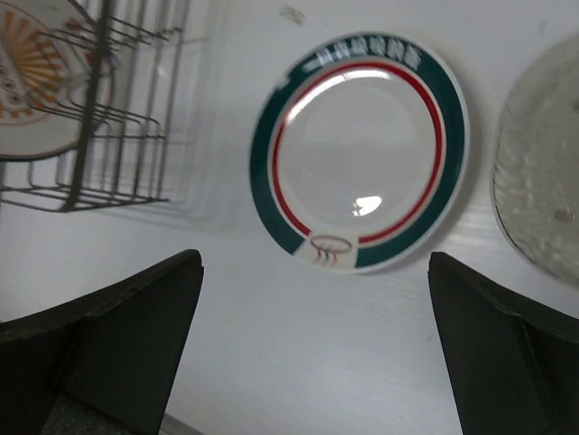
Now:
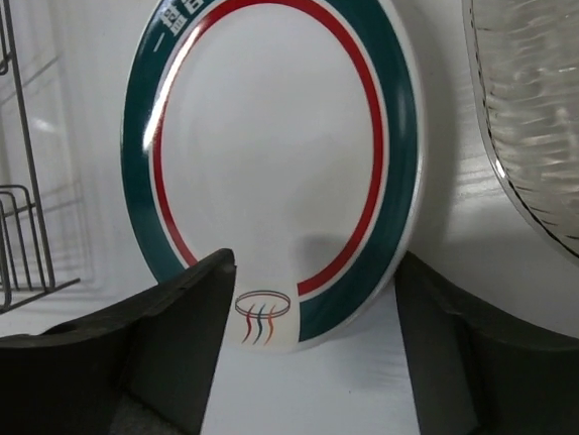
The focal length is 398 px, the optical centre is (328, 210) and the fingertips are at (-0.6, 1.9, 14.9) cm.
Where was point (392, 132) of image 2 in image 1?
[446, 166]
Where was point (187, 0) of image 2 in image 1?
[338, 50]
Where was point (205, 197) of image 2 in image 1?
[308, 170]
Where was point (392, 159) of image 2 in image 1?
[443, 180]
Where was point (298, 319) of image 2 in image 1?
[355, 257]
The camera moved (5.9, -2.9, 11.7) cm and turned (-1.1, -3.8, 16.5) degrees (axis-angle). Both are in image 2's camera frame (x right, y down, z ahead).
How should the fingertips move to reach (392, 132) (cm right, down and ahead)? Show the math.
Same point in image 1: (446, 166)
Lens distortion: small
Corrected for the turn = (446, 166) rotated by (1.1, 3.8, -16.5) degrees = (456, 121)
Parallax in x = 456 − 392 = 64 px
Pixels from centre = 456 − 328 = 128 px
Depth = (focal length × move right − pixels from centre × move ahead) / parallax = (398 × 5.9 − 128 × 11.7) / 64 = (2348.2 − 1497.6) / 64 = 850.6 / 64 = 13.3 cm
Right of the camera = (x − centre x) × depth / focal length = (392 − 328) × 13.3 / 398 = 2.1 cm
Down from the camera = (y − centre y) × depth / focal length = (132 − 210) × 13.3 / 398 = -2.6 cm
From the fingertips = (right, down, depth) − fingertips = (2.1, -2.6, 13.3) − (-0.6, 1.9, 14.9) = (2.7, -4.5, -1.6) cm
Between the fingers? no
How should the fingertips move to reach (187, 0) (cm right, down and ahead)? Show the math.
Same point in image 1: (338, 50)
Lens distortion: small
Corrected for the turn = (338, 50) rotated by (1.1, 3.8, -16.5) degrees = (317, 41)
Parallax in x = 317 − 187 = 130 px
Pixels from centre = 317 − 328 = -11 px
Depth = (focal length × move right − pixels from centre × move ahead) / parallax = (398 × 5.9 − (-11) × 11.7) / 130 = (2348.2 − (-128.7)) / 130 = 2476.9 / 130 = 19.1 cm
Right of the camera ≈ -6.9 cm
Down from the camera ≈ -10.2 cm
From the fingertips = (right, down, depth) − fingertips = (-6.9, -10.2, 19.1) − (-0.6, 1.9, 14.9) = (-6.3, -12.1, 4.2) cm
Between the fingers? no
